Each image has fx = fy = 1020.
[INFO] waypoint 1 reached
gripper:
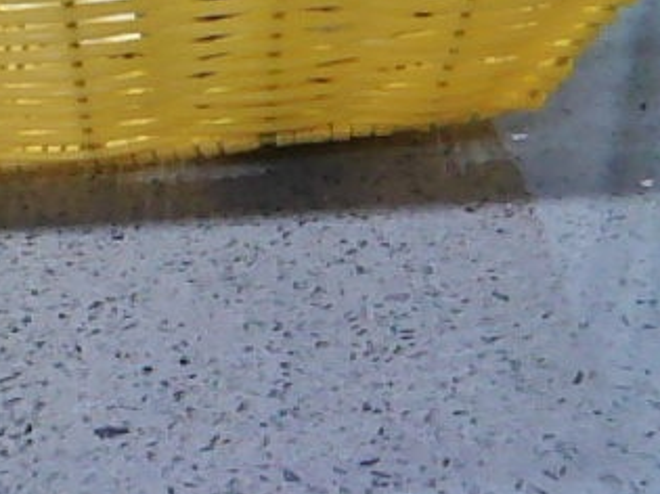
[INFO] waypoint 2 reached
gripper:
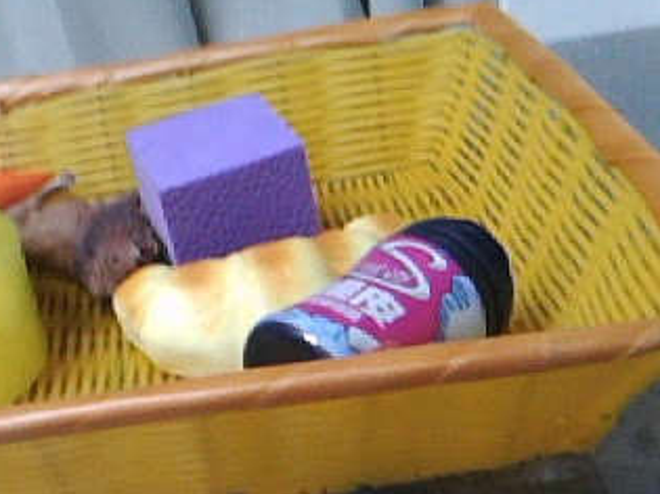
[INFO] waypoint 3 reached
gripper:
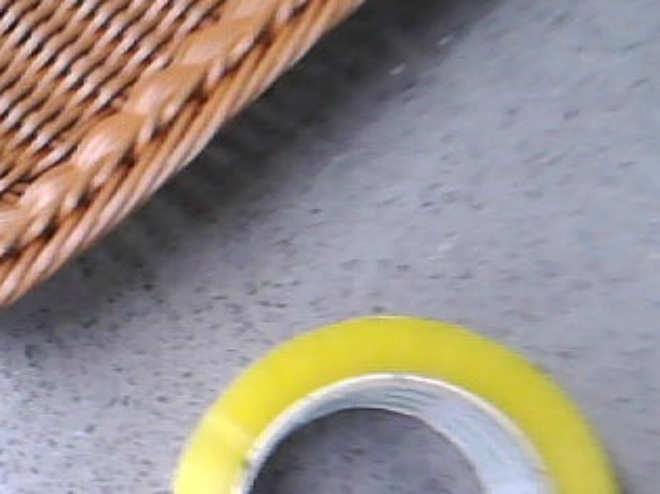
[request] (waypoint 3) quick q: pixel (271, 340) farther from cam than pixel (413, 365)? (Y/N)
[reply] Y
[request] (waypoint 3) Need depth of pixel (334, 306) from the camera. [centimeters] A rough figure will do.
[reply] 30 centimetres
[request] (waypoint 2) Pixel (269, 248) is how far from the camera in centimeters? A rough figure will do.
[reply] 35 centimetres
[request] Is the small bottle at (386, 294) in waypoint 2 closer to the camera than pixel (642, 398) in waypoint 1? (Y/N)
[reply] N
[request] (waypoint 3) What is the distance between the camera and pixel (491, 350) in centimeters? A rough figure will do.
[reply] 26 centimetres
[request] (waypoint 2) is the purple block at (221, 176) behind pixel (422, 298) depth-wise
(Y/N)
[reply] Y
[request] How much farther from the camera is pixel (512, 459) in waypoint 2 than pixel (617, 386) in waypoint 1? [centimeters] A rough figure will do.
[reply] 9 centimetres
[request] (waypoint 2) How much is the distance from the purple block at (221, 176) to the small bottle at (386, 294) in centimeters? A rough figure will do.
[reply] 10 centimetres
